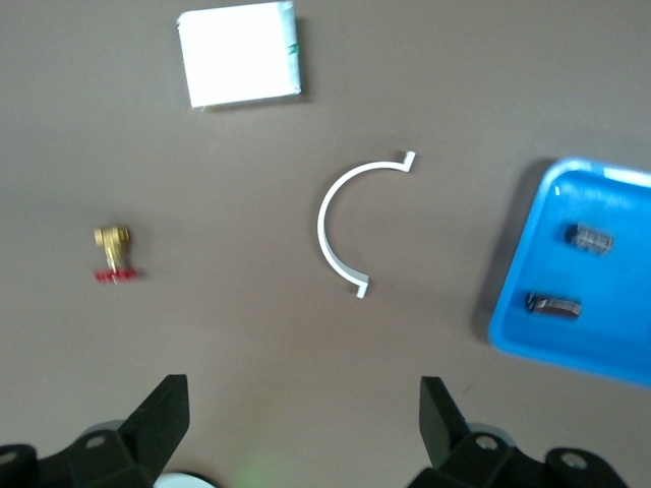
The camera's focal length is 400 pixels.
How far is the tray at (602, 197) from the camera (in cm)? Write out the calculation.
Actual size ≈ 26.3 cm
Opposite edges: (567, 366), (615, 167)
Size in pixels = sqrt((615 - 567)^2 + (366 - 167)^2) = 205 px
Distance = focal length * actual size / size in pixels = 400 * 26.3 / 205 = 51.3 cm
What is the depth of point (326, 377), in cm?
58.6
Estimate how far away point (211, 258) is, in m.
0.55
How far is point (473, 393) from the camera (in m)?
0.58
